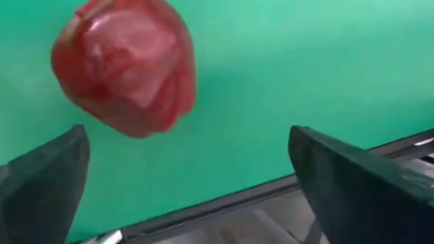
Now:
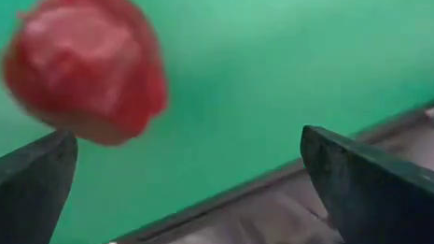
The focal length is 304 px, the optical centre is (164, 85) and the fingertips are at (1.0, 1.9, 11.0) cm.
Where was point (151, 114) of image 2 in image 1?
[179, 113]
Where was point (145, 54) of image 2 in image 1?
[183, 58]
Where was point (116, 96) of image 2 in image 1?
[155, 94]
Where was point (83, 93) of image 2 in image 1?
[130, 88]
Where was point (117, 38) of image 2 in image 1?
[164, 42]
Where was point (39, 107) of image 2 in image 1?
[86, 97]
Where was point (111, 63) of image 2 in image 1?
[157, 64]
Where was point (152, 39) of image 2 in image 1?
[189, 45]
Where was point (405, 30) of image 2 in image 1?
[406, 66]
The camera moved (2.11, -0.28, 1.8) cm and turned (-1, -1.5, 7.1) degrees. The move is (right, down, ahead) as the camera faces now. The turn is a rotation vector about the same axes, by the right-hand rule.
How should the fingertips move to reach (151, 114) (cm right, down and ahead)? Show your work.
Same point in image 1: (179, 113)
Lens distortion: small
Corrected for the turn = (179, 113) rotated by (1, 1.5, -7.1) degrees = (190, 105)
Shift in x = 190 - 151 = 39 px
Pixels from centre = 190 - 164 = 26 px
Depth = (focal length × move right - pixels from centre × move ahead) / shift = (304 × 2.11 - 26 × 1.8) / 39 = (641.44 - 46.8) / 39 = 594.64 / 39 = 15.2 cm
Right of the camera = (x - centre x) × depth / focal length = (151 - 164) × 15.2 / 304 = -0.7 cm
Down from the camera = (y - centre y) × depth / focal length = (114 - 85) × 15.2 / 304 = 1.4 cm
From the fingertips = (right, down, depth) - fingertips = (-0.7, 1.4, 15.2) - (1.0, 1.9, 11.0) = (-1.7, -0.5, 4.2) cm
Between the fingers? no
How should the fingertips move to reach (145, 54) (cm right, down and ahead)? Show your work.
Same point in image 1: (183, 58)
Lens distortion: small
Corrected for the turn = (183, 58) rotated by (1, 1.5, -7.1) degrees = (187, 50)
Shift in x = 187 - 145 = 42 px
Pixels from centre = 187 - 164 = 23 px
Depth = (focal length × move right - pixels from centre × move ahead) / shift = (304 × 2.11 - 23 × 1.8) / 42 = (641.44 - 41.4) / 42 = 600.04 / 42 = 14.3 cm
Right of the camera = (x - centre x) × depth / focal length = (145 - 164) × 14.3 / 304 = -0.9 cm
Down from the camera = (y - centre y) × depth / focal length = (54 - 85) × 14.3 / 304 = -1.5 cm
From the fingertips = (right, down, depth) - fingertips = (-0.9, -1.5, 14.3) - (1.0, 1.9, 11.0) = (-1.9, -3.4, 3.3) cm
Between the fingers? no
